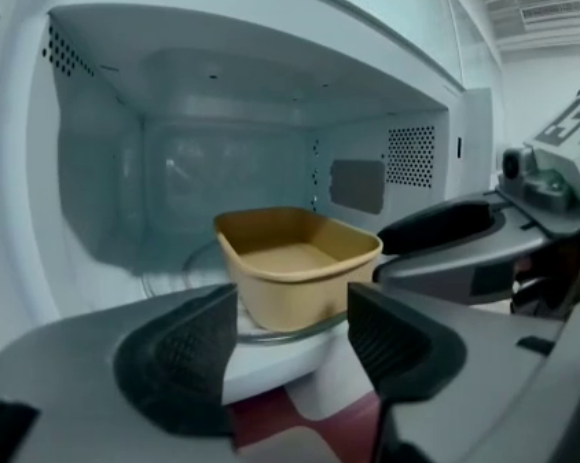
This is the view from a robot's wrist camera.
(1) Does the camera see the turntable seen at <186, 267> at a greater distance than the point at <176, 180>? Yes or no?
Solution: no
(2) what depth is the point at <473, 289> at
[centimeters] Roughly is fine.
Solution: 9 centimeters
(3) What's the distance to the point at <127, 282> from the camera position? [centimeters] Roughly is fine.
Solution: 17 centimeters
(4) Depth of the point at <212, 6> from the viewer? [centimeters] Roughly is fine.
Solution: 5 centimeters
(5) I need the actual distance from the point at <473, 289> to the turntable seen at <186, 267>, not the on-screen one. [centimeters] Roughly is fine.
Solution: 24 centimeters
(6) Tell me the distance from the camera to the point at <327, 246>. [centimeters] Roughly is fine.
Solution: 22 centimeters
